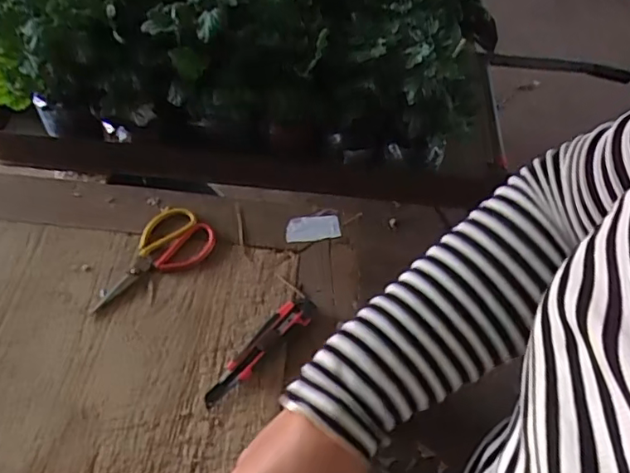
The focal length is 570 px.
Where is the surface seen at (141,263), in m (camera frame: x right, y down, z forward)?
(-0.243, 0.038, 0.811)

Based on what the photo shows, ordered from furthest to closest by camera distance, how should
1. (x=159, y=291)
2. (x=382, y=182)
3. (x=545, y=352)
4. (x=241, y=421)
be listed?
(x=382, y=182)
(x=159, y=291)
(x=241, y=421)
(x=545, y=352)

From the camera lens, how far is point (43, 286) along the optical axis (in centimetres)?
80.2

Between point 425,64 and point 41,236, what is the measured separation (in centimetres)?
64.0

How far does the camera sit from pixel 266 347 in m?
0.736

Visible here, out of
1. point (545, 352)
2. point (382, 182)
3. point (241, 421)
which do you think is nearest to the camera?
point (545, 352)

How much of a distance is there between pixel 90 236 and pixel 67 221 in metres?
0.049

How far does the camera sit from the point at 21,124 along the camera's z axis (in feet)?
3.947

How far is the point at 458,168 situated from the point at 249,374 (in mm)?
724

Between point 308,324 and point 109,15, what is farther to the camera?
point 109,15

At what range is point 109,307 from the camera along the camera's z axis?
2.550 feet

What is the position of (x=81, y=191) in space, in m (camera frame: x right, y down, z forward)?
(-0.357, -0.069, 0.888)

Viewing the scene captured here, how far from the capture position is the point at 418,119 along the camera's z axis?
1000 mm

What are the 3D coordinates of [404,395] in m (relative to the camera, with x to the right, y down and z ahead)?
(0.056, 0.099, 0.355)

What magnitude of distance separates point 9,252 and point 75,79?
0.393m

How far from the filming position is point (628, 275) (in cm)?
23.4

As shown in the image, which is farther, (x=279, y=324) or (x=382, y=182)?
(x=382, y=182)

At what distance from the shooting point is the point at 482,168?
130.8 cm

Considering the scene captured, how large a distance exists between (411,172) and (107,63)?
23.63 inches

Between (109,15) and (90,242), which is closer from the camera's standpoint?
(90,242)

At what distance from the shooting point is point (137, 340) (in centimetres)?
75.4

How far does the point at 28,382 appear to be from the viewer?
72.8 cm

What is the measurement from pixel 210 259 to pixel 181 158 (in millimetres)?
474
